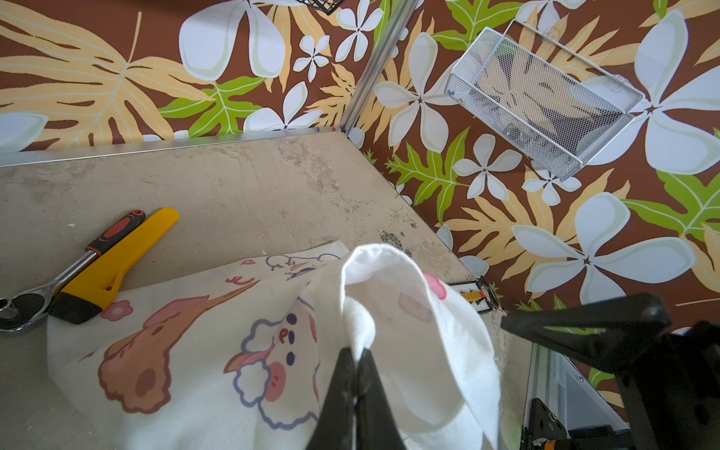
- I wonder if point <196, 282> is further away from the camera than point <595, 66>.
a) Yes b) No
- b) No
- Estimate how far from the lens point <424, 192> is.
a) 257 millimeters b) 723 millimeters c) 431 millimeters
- b) 723 millimeters
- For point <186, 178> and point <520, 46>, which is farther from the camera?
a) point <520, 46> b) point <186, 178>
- a) point <520, 46>
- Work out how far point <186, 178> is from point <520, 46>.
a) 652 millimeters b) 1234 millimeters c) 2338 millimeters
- a) 652 millimeters
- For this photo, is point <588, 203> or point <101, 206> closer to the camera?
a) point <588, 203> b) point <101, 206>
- b) point <101, 206>
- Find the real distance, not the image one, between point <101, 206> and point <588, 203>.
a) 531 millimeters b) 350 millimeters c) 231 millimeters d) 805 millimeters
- d) 805 millimeters
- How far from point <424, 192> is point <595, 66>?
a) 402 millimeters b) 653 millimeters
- a) 402 millimeters
